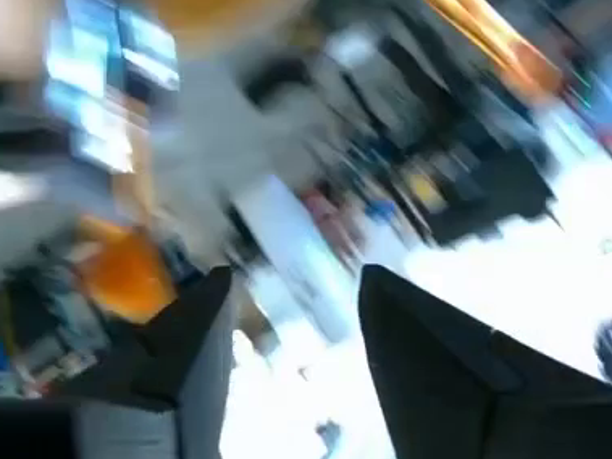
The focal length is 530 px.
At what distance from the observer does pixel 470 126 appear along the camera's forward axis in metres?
2.95

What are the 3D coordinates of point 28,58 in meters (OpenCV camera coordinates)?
(-0.155, -0.095, 0.277)

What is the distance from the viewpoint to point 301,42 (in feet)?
9.70

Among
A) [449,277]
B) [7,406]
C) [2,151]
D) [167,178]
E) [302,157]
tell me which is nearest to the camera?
[7,406]

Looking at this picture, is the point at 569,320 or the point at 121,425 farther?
the point at 569,320

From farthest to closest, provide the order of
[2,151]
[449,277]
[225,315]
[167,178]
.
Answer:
[449,277] → [167,178] → [2,151] → [225,315]

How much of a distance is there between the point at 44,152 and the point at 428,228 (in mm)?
2792

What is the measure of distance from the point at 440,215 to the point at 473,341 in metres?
2.96

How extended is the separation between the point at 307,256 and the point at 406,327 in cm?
474.2

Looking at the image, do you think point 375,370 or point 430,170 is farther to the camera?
point 430,170

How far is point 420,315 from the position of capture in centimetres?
8.3

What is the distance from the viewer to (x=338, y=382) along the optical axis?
4.57m

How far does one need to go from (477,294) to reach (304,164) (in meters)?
1.85

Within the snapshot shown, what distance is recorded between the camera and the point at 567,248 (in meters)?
3.69

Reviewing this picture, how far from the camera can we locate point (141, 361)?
0.07 meters

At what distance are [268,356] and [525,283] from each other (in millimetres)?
2155

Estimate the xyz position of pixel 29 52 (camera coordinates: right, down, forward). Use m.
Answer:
(-0.152, -0.097, 0.272)

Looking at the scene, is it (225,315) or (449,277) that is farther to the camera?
(449,277)

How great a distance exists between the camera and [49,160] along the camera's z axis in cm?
34.7

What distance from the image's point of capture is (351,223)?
15.901ft

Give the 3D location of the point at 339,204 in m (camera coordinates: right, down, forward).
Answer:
(0.297, -0.233, 4.832)

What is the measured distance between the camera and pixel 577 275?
3.69 meters

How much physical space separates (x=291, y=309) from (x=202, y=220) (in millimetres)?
1114
